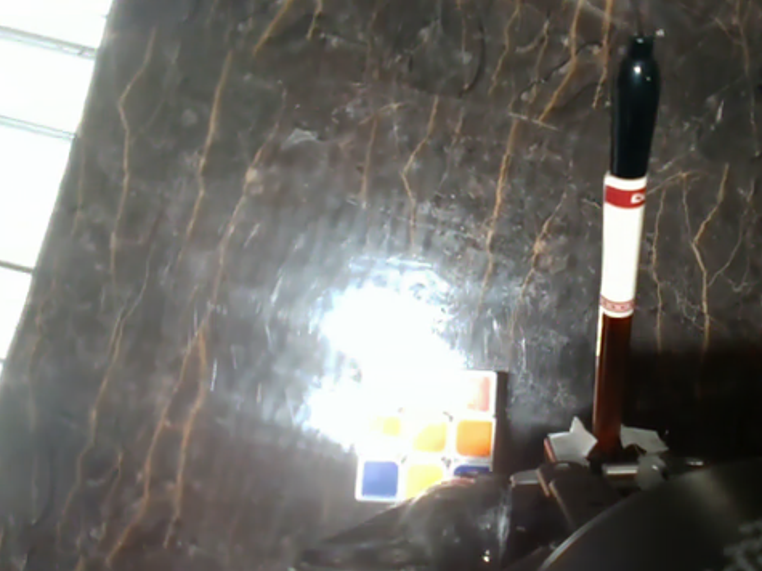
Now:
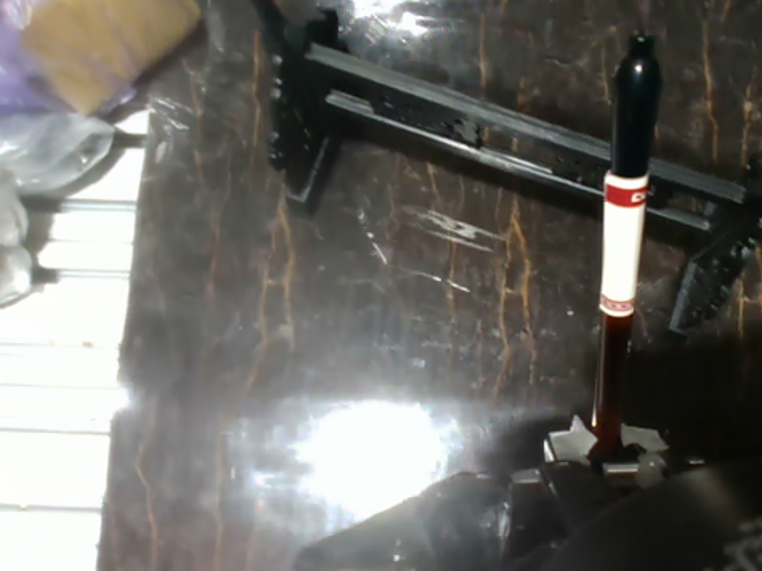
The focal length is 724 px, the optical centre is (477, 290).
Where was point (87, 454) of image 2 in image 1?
[68, 80]
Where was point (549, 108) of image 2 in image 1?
out of view
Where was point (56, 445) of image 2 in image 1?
[36, 63]
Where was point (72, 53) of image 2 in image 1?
out of view
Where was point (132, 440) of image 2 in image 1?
[120, 75]
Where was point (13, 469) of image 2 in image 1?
out of view
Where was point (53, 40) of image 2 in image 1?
out of view
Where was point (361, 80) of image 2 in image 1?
out of view
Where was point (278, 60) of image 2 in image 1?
out of view
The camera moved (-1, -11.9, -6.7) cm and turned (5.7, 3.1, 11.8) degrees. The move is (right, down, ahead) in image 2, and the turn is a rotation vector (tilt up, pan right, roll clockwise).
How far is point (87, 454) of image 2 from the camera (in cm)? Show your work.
In image 1: (68, 80)
Lens distortion: small
Corrected for the turn = (68, 80) rotated by (-5.7, -3.1, -11.8) degrees = (-5, 242)
Parallax in y = 242 − 454 = -212 px
Pixels from centre = 242 − 290 = -48 px
Depth = (focal length × move down − pixels from centre × move ahead) / parallax = (724 × (-11.9) − (-48) × (-6.7)) / (-212) = (-8615.6 − 321.6) / (-212) = -8937.2 / (-212) = 42.2 cm
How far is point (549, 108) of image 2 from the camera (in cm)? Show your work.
In image 1: out of view, so can't triangulate
Depth by eye ≈ 47.3 cm
